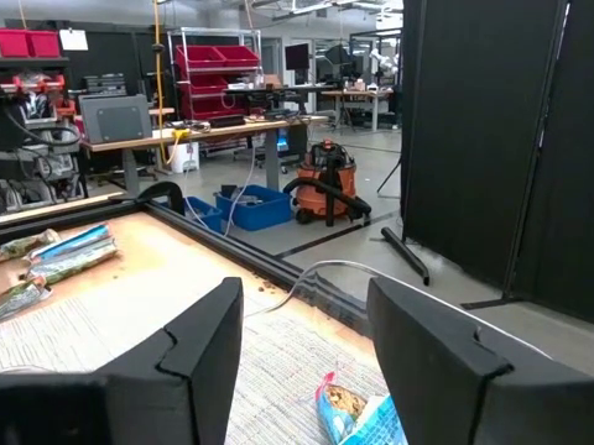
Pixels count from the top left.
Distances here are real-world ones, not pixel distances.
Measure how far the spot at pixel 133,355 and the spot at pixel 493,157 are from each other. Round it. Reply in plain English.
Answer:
The direct distance between the spot at pixel 133,355 and the spot at pixel 493,157 works out to 2.1 m.
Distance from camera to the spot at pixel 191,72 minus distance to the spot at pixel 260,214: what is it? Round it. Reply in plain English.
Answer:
The additional distance from the camera to the spot at pixel 191,72, beyond the spot at pixel 260,214, is 1.5 m.
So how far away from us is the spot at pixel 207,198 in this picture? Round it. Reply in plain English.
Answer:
The spot at pixel 207,198 has a depth from the camera of 3.2 m.
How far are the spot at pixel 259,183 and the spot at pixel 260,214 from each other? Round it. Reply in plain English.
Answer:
Between the spot at pixel 259,183 and the spot at pixel 260,214, the distance is 0.7 m.
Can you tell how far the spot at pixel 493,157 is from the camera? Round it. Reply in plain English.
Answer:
The spot at pixel 493,157 lies at roughly 1.9 m from the camera.
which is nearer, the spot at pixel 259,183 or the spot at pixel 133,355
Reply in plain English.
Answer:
Comparing the spot at pixel 259,183 and the spot at pixel 133,355, the smaller distance from the camera belongs to the spot at pixel 133,355.
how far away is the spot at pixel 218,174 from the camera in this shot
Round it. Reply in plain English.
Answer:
The z-distance from the camera to the spot at pixel 218,174 is 4.0 m.
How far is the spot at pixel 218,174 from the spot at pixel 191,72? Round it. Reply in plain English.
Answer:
Between the spot at pixel 218,174 and the spot at pixel 191,72, the distance is 1.3 m.
